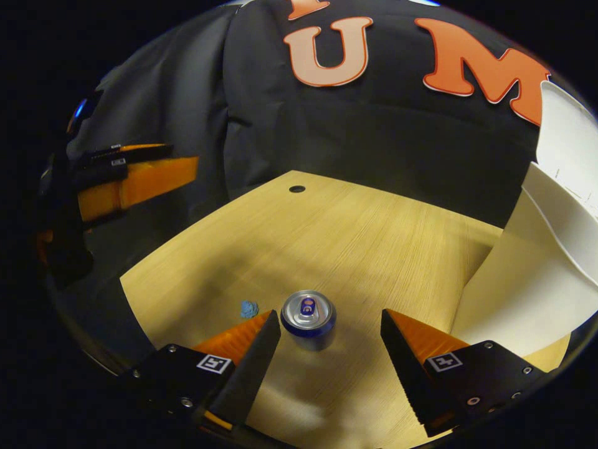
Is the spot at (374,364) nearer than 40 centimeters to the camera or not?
Yep.
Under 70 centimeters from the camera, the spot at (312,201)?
Yep.
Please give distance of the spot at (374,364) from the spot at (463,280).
23.5 centimeters.
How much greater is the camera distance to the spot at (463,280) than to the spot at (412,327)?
15.9 centimeters.
